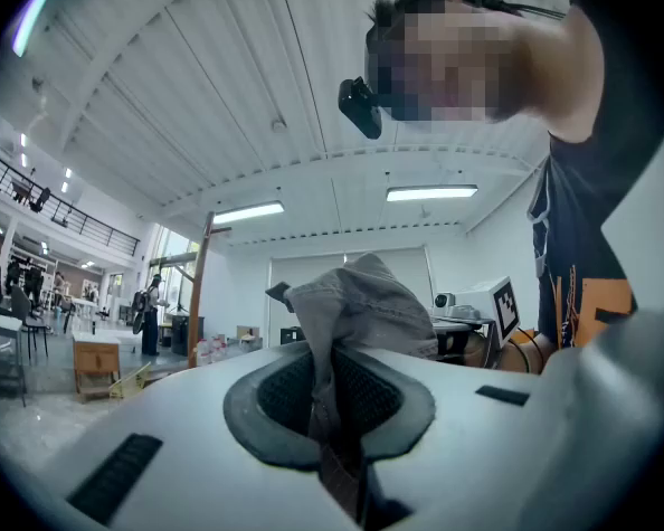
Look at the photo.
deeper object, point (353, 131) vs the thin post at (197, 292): point (353, 131)
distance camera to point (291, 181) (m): 1.89
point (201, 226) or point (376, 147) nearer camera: point (376, 147)
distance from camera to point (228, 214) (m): 1.97
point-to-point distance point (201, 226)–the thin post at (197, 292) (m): 3.25
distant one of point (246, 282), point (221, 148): point (246, 282)
